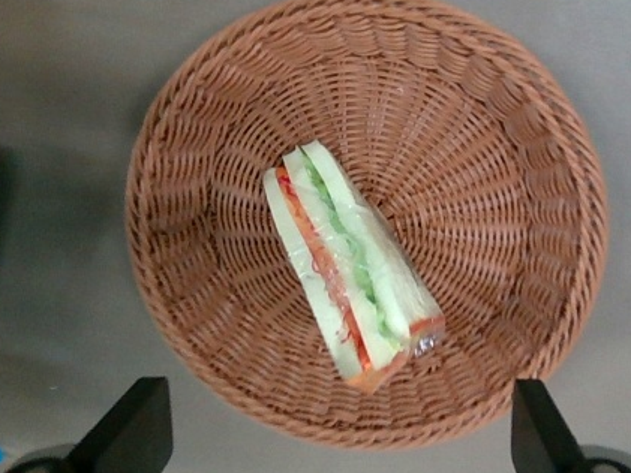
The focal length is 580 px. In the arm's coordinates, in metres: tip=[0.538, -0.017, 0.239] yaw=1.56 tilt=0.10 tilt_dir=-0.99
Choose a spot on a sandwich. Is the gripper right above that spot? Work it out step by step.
Sandwich: pixel (376, 313)
Where the gripper would land: (397, 205)
Gap right in the image ~ -0.005 m
Gap up in the image ~ -0.035 m
Image right, in the arm's axes = (cos(yaw), sin(yaw)) = (cos(1.56), sin(1.56)) = (0.011, 1.000)
Image up, in the arm's axes = (-sin(yaw), cos(yaw)) = (-1.000, 0.011)
Move = gap right * image right + gap up * image up = -0.005 * (0.011, 1.000) + (-0.035) * (-1.000, 0.011) = (0.035, -0.005) m
Goal = tip + move = (0.538, -0.017) + (0.035, -0.005) = (0.573, -0.022) m
Distance to move = sqrt(0.035**2 + (-0.005)**2) = 0.035 m
Lined up (within 0.02 m)? 0.035 >= 0.02, so no
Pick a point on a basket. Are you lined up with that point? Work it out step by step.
Basket: pixel (450, 126)
Where the gripper would land: (397, 205)
Gap right in the image ~ 0.034 m
Gap up in the image ~ 0.051 m
Image right, in the arm's axes = (cos(yaw), sin(yaw)) = (cos(1.56), sin(1.56)) = (0.011, 1.000)
Image up, in the arm's axes = (-sin(yaw), cos(yaw)) = (-1.000, 0.011)
Move = gap right * image right + gap up * image up = 0.034 * (0.011, 1.000) + 0.051 * (-1.000, 0.011) = (-0.051, 0.035) m
Goal = tip + move = (0.538, -0.017) + (-0.051, 0.035) = (0.487, 0.018) m
Distance to move = sqrt((-0.051)**2 + 0.035**2) = 0.062 m
Lined up (within 0.02 m)? 0.062 >= 0.02, so no
